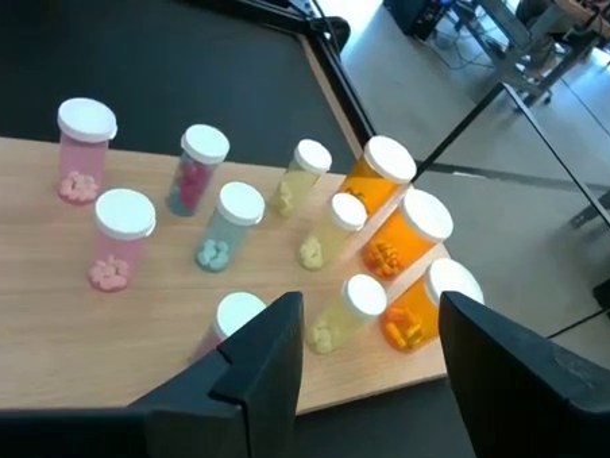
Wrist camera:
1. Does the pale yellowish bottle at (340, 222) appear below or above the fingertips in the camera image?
Above.
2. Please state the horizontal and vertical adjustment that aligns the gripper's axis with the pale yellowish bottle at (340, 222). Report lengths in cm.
Left 1.1 cm and down 3.4 cm.
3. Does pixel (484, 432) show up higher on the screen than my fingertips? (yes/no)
No.
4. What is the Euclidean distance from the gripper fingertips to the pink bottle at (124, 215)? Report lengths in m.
0.151 m.
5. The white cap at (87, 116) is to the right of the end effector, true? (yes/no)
No.
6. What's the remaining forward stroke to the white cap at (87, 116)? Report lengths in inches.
5.5 in.
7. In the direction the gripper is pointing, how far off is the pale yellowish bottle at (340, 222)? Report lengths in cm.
17.6 cm.
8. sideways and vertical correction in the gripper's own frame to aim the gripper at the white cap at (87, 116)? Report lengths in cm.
Left 14.3 cm and up 3.6 cm.
